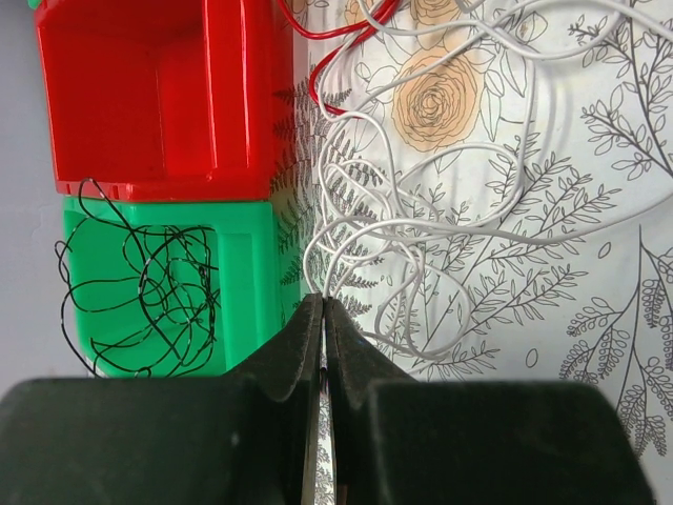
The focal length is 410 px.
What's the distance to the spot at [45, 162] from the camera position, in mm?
roughly 565 millimeters
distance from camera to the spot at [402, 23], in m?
roughly 0.169 meters
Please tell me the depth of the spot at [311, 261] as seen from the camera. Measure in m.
roughly 0.232 meters
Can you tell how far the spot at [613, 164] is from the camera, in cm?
roughly 12.6 centimeters
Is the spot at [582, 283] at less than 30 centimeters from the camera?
yes
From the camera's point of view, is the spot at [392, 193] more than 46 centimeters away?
no
